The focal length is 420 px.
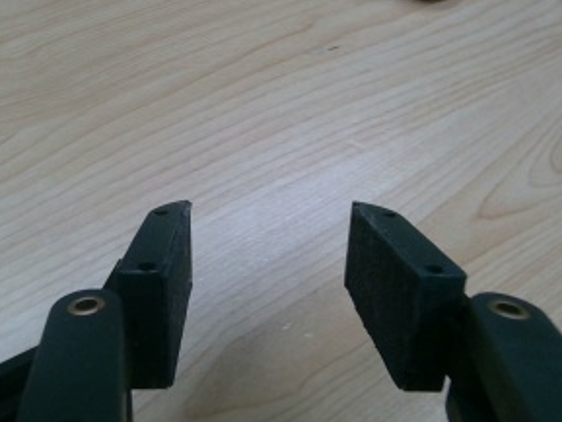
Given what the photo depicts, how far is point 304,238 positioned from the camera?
0.16m

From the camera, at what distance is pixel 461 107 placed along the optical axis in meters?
0.21

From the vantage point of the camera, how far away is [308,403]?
0.13 m

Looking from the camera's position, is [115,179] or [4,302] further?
[115,179]

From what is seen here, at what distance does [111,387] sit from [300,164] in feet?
0.45

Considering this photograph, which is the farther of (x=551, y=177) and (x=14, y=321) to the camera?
(x=551, y=177)

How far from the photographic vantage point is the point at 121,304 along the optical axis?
0.07 m

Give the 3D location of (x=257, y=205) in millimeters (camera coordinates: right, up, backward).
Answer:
(-9, 2, -163)

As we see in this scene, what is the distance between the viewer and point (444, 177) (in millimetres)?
183

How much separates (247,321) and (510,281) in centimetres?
9.6

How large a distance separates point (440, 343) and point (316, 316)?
0.07 m

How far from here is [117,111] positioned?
17.9cm

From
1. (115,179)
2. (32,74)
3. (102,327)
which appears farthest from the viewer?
(32,74)

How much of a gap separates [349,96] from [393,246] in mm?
132

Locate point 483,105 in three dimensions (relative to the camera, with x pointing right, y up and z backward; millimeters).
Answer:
(94, 49, -210)

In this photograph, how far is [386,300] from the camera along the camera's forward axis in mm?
87

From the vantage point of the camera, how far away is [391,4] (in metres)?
0.25

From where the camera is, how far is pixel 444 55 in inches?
8.94

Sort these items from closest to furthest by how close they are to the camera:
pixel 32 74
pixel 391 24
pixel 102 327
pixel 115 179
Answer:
pixel 102 327 < pixel 115 179 < pixel 32 74 < pixel 391 24

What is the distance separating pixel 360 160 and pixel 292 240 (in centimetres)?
5.0

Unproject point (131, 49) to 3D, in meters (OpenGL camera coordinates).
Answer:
(-0.074, 0.080, -0.202)

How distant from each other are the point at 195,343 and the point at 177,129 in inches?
3.61
